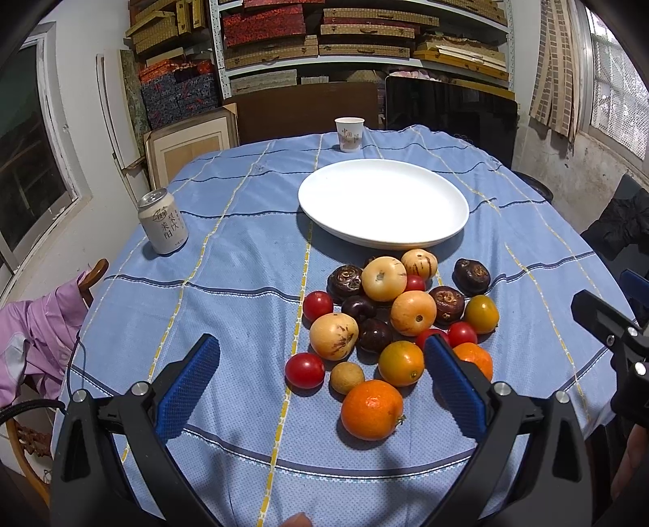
- From where this photo was taken, how far away is the paper cup at (348,133)? In centimeters, please.
- 54.2 centimetres.
- The drink can at (163,222) or the empty white plate at (383,201): which one is nearer the camera?
- The drink can.
- If you measured straight from the paper cup at (348,133) to point (297,104) with a ruler, what would you get? In centimeters, please.
- 91.3 centimetres.
- Taking point (155,398) as the closer one, how much farther is point (297,104)? In centimeters, please.
- 113.8 centimetres.
- What's nearer the camera in this picture, point (236,84) or point (216,206)?
- Point (216,206).
- Need depth of point (181,232) from the camera. In centimeters, please.
- 33.9 centimetres.
